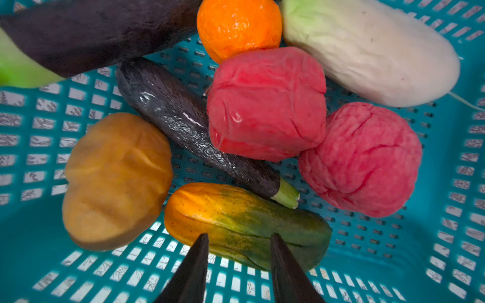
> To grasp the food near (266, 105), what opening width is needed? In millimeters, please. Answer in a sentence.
The food near (266, 105) measures 68 mm across.
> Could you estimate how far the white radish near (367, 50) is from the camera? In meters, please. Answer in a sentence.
The depth of the white radish near (367, 50) is 0.102 m.
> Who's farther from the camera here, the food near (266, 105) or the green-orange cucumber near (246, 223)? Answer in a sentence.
For the food near (266, 105) versus the green-orange cucumber near (246, 223), the deeper object is the green-orange cucumber.
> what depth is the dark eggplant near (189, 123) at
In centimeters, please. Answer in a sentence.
The dark eggplant near (189, 123) appears at a camera distance of 12.1 cm.
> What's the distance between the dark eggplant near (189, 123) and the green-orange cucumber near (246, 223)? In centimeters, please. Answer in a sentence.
The segment joining the dark eggplant near (189, 123) and the green-orange cucumber near (246, 223) has a length of 7.7 cm.
